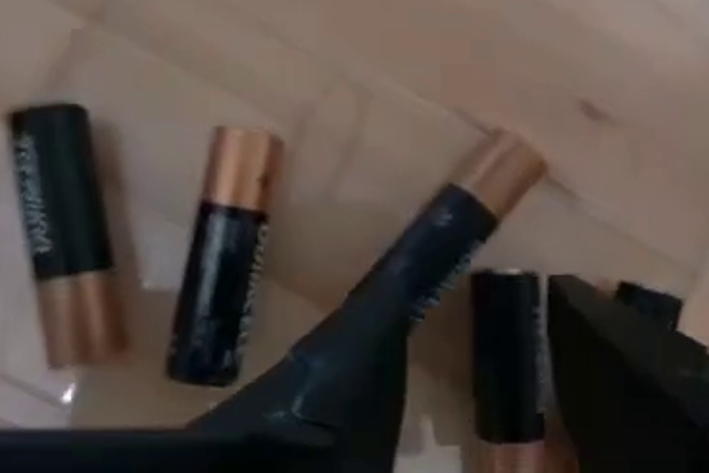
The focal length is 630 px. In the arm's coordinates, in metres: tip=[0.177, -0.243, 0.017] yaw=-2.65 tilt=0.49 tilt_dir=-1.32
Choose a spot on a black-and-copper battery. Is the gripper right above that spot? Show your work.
Black-and-copper battery: pixel (456, 237)
Where the gripper would land: (459, 297)
Error right in the picture ~ -0.001 m
Error up in the picture ~ 0.011 m
Picture right, in the arm's axes = (cos(yaw), sin(yaw)) = (cos(-2.65), sin(-2.65)) = (-0.882, -0.472)
Picture up, in the arm's axes = (-sin(yaw), cos(yaw)) = (0.472, -0.882)
Move = error right * picture right + error up * picture up = -0.001 * (-0.882, -0.472) + 0.011 * (0.472, -0.882) = (0.006, -0.009) m
New position = tip + move = (0.177, -0.243) + (0.006, -0.009) = (0.183, -0.252) m
Distance to move = sqrt(0.006**2 + (-0.009)**2) = 0.011 m
Lined up (within 0.02 m)? 0.011 < 0.02, so yes
